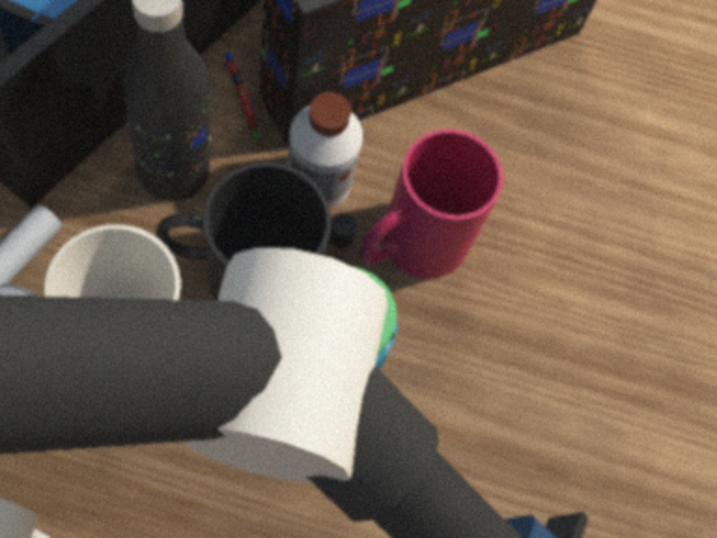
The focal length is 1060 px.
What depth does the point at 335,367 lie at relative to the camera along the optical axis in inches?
17.29

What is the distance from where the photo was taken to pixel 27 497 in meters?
0.753

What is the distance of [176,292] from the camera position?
0.719 meters

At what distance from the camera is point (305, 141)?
0.785 m

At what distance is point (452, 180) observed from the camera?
2.748ft

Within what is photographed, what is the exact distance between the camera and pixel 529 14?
87.3 cm

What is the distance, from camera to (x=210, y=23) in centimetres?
88.0

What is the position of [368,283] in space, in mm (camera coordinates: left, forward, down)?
(-4, 460, 6)

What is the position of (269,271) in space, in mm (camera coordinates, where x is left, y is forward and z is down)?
(38, 450, 1)

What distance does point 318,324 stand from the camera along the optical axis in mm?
440

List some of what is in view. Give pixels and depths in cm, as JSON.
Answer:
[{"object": "mug", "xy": [447, 187], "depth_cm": 85.1}, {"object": "bottle", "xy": [327, 146], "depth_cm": 78.1}]
